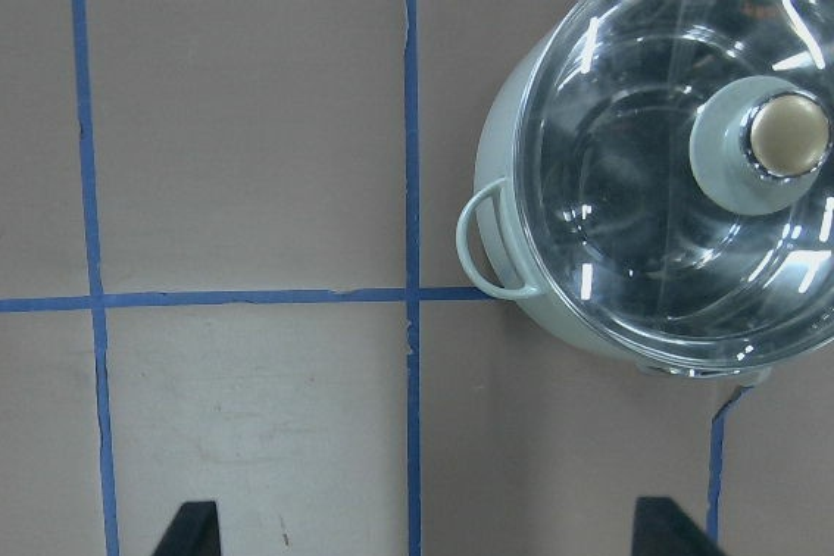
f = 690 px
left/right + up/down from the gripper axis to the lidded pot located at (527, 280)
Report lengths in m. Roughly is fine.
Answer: 0.07 m right, 0.03 m up
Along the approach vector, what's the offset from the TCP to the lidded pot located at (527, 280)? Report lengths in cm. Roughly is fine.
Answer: about 26 cm
